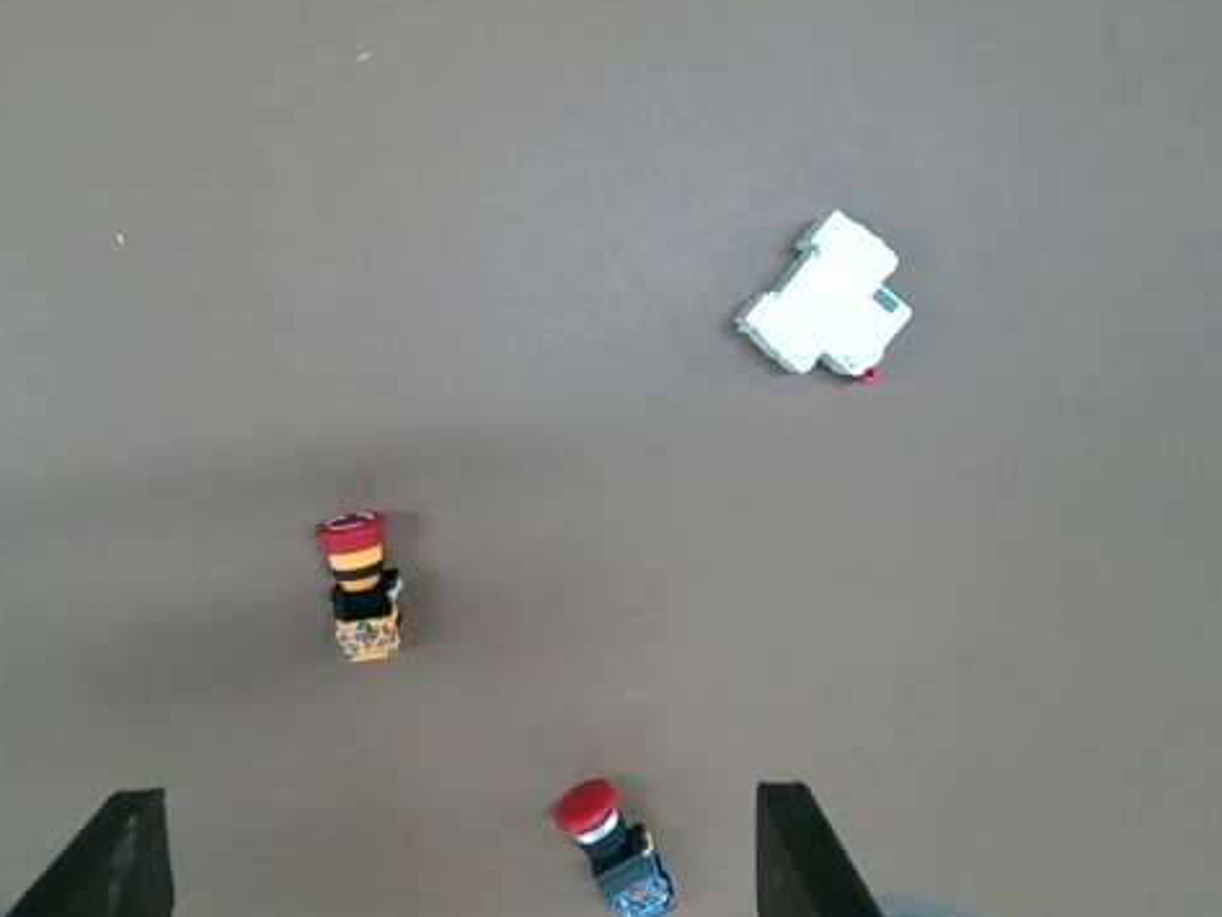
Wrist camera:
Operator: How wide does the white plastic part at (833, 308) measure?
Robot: I'd put it at 78 millimetres.
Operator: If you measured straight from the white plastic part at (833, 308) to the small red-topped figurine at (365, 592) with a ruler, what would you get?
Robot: Roughly 289 millimetres in a straight line.
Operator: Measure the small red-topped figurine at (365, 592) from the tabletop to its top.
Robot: Its top is 32 millimetres up.
